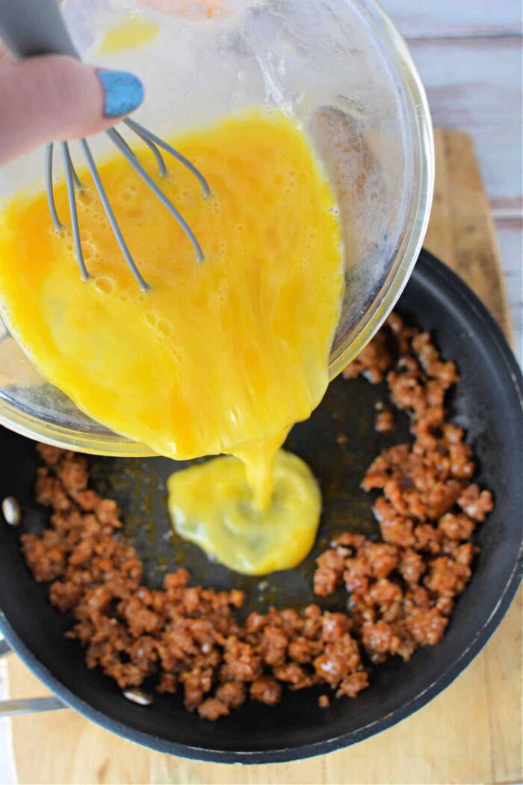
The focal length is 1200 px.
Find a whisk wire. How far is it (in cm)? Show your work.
Pixel: (111, 214)
Edges: (80, 140), (143, 289)
Size in pixels = √((143 - 80)² + (289 - 140)²) = 162 px
Physical size ≈ 6.0 cm
Depth = focal length × physical size / size in pixels = 1200 × 6.0 / 162 = 44.4 cm
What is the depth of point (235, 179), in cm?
49.8
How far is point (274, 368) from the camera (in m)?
0.49
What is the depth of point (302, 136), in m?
0.51
